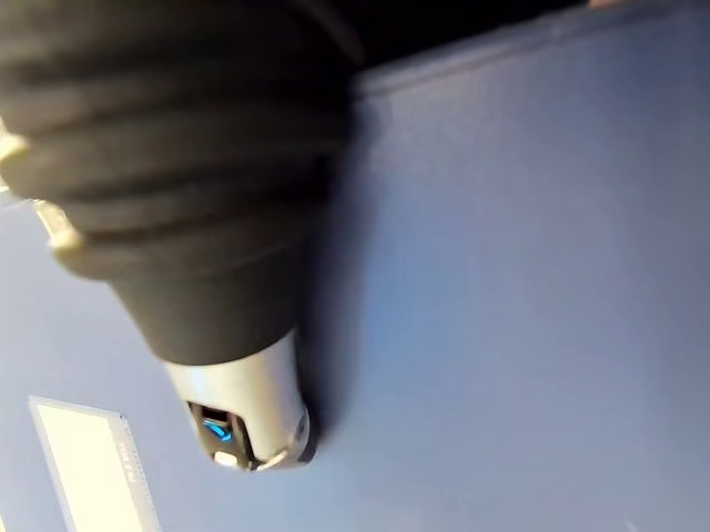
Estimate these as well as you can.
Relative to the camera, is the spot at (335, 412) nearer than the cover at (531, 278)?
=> no
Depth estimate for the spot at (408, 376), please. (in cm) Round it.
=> around 9 cm
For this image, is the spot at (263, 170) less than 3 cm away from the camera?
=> no
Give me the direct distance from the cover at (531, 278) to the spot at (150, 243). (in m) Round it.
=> around 0.08 m
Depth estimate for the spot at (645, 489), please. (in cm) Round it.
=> around 8 cm
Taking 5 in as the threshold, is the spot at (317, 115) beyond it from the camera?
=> no
